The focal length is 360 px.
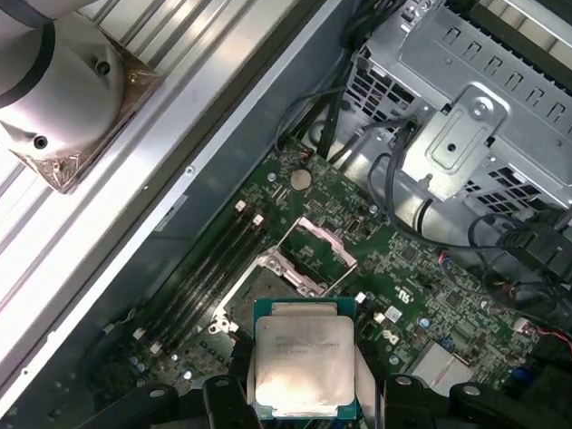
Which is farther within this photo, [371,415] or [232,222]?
[232,222]

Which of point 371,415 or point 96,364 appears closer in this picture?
point 371,415

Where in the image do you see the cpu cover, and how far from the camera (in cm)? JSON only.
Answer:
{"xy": [337, 247], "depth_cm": 33.3}

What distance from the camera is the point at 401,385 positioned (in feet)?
0.35

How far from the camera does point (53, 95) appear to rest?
0.30 m

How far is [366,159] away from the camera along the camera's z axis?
358 mm

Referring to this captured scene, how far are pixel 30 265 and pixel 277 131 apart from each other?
0.952 feet

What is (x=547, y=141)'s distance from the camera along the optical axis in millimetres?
261

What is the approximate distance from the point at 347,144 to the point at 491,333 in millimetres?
223

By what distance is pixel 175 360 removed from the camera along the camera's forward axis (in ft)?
1.07

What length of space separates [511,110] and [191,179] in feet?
0.77

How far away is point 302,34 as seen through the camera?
20.0 cm

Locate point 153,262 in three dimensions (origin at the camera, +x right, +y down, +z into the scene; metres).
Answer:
(-0.104, 0.038, 0.281)

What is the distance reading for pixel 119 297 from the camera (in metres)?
0.27

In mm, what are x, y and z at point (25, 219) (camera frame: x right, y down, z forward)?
(-271, 5, 370)

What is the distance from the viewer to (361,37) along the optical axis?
0.912 ft

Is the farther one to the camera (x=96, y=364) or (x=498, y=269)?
(x=498, y=269)

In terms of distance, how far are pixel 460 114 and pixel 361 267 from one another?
0.15 meters
